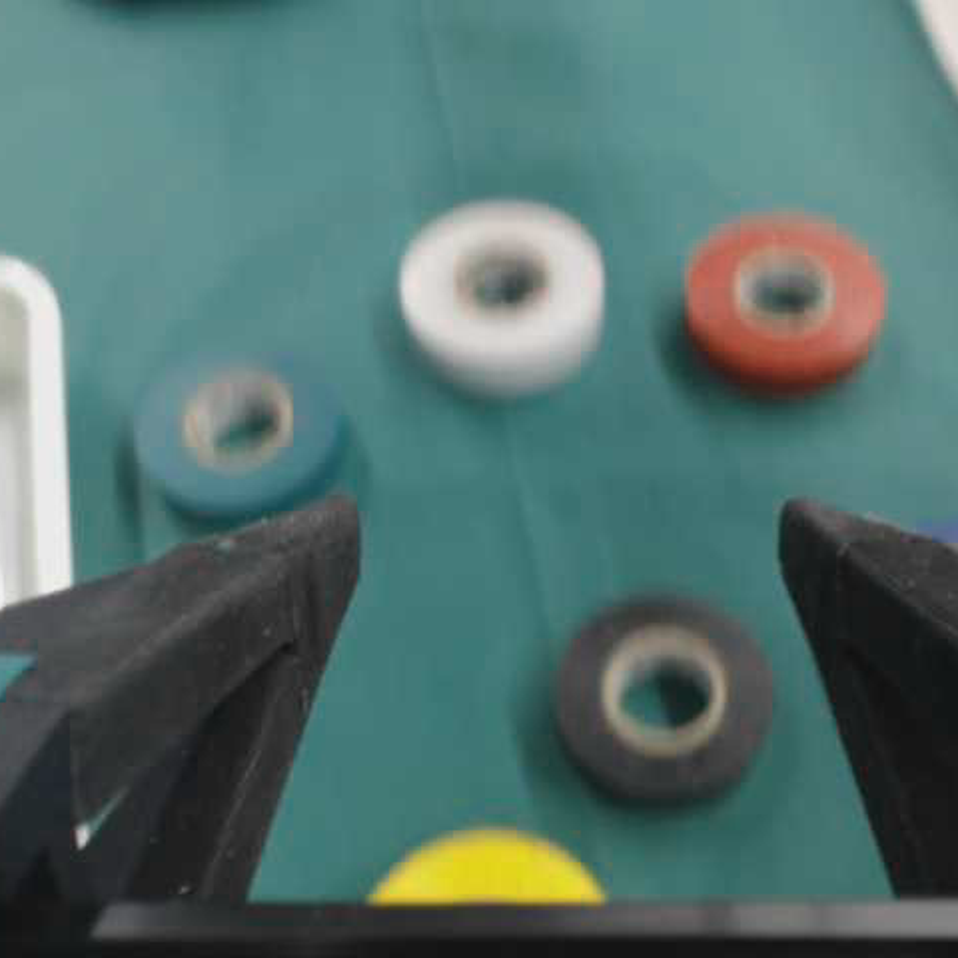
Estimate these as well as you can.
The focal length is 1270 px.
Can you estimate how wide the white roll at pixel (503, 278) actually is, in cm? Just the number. 7
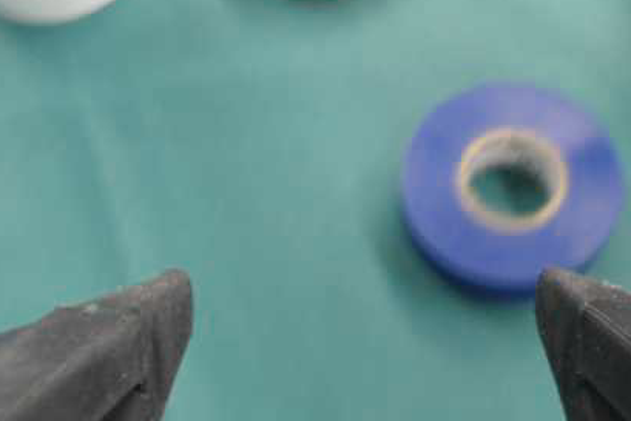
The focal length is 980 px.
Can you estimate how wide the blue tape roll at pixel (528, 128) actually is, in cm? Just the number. 7
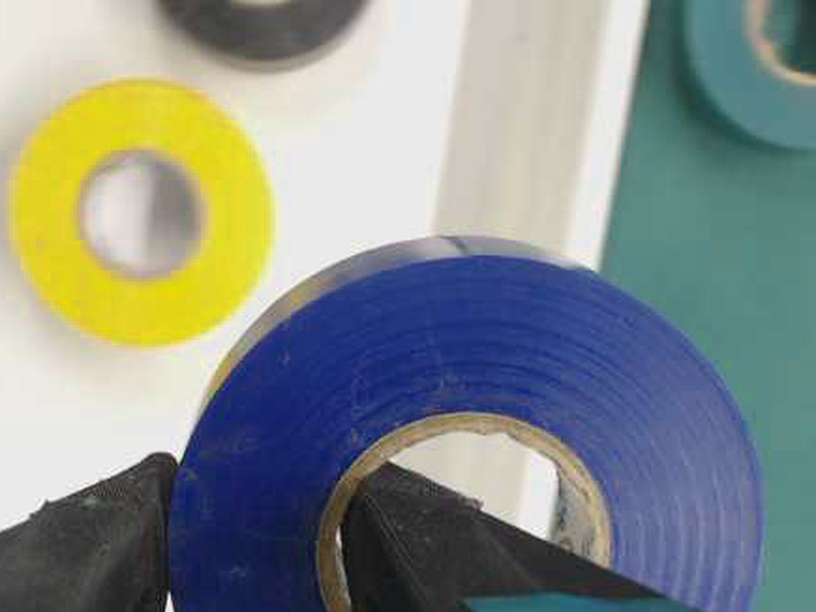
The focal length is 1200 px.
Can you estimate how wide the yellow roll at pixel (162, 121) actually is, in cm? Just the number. 7
